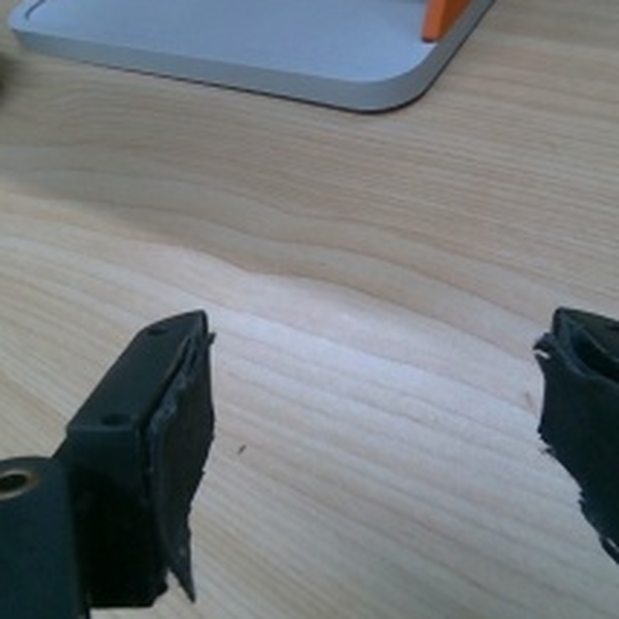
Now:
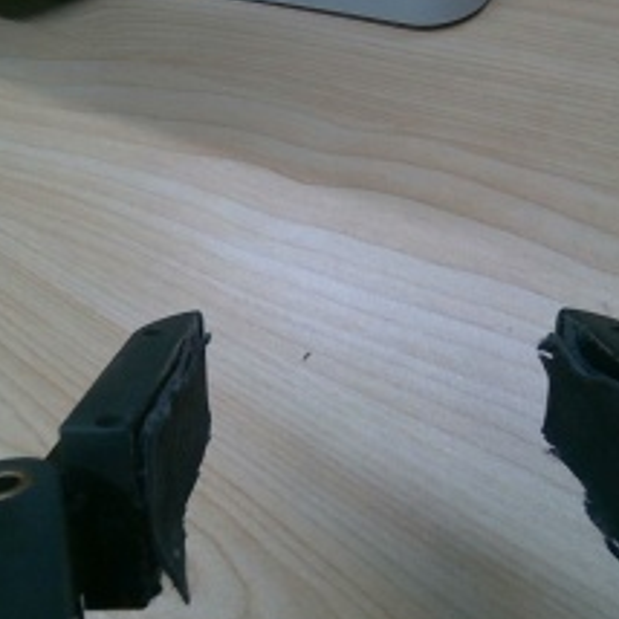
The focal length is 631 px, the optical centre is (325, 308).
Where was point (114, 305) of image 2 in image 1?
[63, 396]
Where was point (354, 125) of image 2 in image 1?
[299, 211]
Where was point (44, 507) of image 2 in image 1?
on the gripper
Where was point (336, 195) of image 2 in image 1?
[278, 283]
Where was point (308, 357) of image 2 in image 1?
[243, 450]
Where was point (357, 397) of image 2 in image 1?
[287, 492]
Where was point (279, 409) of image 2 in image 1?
[212, 504]
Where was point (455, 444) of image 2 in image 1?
[378, 540]
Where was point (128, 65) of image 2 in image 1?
[90, 150]
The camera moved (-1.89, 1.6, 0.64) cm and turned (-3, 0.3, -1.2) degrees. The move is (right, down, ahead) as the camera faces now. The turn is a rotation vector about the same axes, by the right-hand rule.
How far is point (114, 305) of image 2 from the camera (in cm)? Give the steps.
In image 1: (63, 396)
Lens distortion: small
Corrected for the turn = (63, 396) rotated by (3, -0.3, 1.2) degrees = (59, 357)
Disparity in x = 59 − 114 = -55 px
Pixels from centre = 59 − 325 = -266 px
Depth = (focal length × move right − pixels from centre × move ahead) / disparity = (631 × (-1.89) − (-266) × 0.64) / (-55) = (-1192.59 − (-170.24)) / (-55) = -1022.35 / (-55) = 18.6 cm
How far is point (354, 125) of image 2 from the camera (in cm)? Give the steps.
In image 1: (299, 211)
Lens distortion: small
Corrected for the turn = (299, 211) rotated by (3, -0.3, 1.2) degrees = (298, 176)
Disparity in x = 298 − 354 = -56 px
Pixels from centre = 298 − 325 = -27 px
Depth = (focal length × move right − pixels from centre × move ahead) / disparity = (631 × (-1.89) − (-27) × 0.64) / (-56) = (-1192.59 − (-17.28)) / (-56) = -1175.31 / (-56) = 21.0 cm
